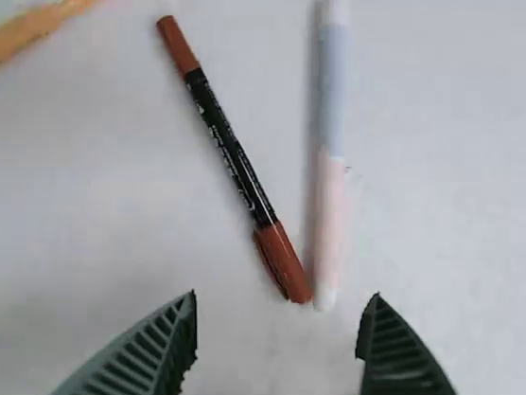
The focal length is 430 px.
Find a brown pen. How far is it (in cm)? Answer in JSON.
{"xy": [233, 161], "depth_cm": 19.1}
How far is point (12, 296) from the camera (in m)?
0.194
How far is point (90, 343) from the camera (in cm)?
20.1
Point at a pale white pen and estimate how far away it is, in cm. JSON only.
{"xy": [327, 170], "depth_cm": 20.0}
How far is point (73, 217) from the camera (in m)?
0.193
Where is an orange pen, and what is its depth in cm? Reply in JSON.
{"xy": [2, 46], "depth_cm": 17.5}
